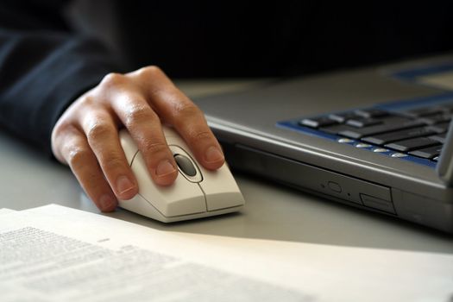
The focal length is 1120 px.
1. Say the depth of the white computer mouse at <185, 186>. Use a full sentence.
Relative to the camera, the white computer mouse at <185, 186> sits at a depth of 69.8 cm.
